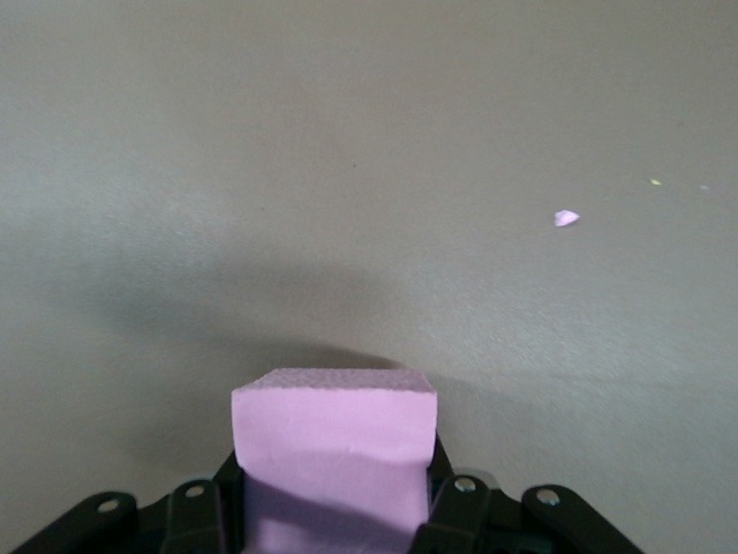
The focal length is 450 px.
[request] the depth at point column 268, row 407?
A) 12.5 cm B) 1.3 cm C) 2.8 cm D) 5.9 cm
[reply] A)
[request] What is the depth value of point column 329, row 222?
A) 10.7 cm B) 21.1 cm
[reply] B)
[request] From where this photo was taken, how far away is point column 556, row 433?
A) 9.4 cm B) 43.4 cm C) 4.4 cm D) 20.2 cm
[reply] D)
[request] distance from camera to point column 318, row 246?
A) 30.2 cm B) 21.0 cm C) 14.6 cm D) 10.2 cm
[reply] B)
[request] Range to point column 556, row 196?
A) 13.5 cm B) 5.5 cm C) 21.1 cm D) 8.6 cm
[reply] C)
[request] What's the z-distance of point column 662, row 156 from the camera?
A) 13.5 cm B) 8.6 cm C) 21.2 cm
[reply] C)
